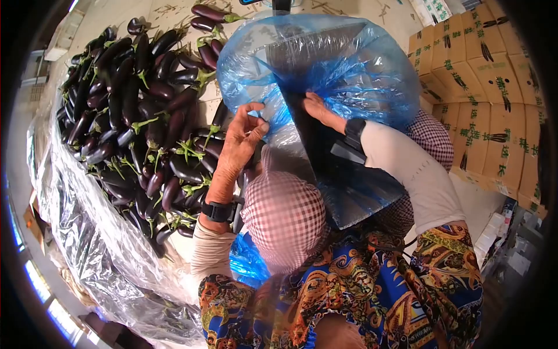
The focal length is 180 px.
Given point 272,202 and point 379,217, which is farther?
point 379,217

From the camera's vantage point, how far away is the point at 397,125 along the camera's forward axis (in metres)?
0.280

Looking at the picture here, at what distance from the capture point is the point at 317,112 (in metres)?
0.349

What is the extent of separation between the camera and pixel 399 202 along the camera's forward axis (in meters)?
0.326

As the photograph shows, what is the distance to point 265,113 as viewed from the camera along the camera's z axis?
1.144 ft

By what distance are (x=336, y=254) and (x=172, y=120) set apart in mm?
585

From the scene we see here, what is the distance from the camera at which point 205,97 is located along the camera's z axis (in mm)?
584

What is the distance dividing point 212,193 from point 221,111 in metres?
0.346

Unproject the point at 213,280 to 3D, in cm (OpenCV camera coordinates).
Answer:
(-12.0, 20.7, 25.4)

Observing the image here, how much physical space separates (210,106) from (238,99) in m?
0.342

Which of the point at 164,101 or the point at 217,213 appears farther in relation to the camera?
the point at 164,101

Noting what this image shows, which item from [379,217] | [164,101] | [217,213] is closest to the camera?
[217,213]

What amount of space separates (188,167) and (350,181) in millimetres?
505

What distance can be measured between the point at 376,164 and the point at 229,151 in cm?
26.6

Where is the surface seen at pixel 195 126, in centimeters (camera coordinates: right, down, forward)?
(-30.3, -13.8, 57.6)

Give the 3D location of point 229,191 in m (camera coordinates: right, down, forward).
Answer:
(-0.094, 0.049, 0.317)

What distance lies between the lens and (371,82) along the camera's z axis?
0.218 m

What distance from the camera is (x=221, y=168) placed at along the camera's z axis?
0.998 ft

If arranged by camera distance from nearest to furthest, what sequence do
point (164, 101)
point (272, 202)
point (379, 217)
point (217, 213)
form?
point (272, 202) → point (217, 213) → point (379, 217) → point (164, 101)

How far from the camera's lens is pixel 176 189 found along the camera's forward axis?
21.56 inches

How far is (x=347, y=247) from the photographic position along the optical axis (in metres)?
0.279

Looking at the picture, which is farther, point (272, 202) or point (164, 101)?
point (164, 101)

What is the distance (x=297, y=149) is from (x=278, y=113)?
75mm
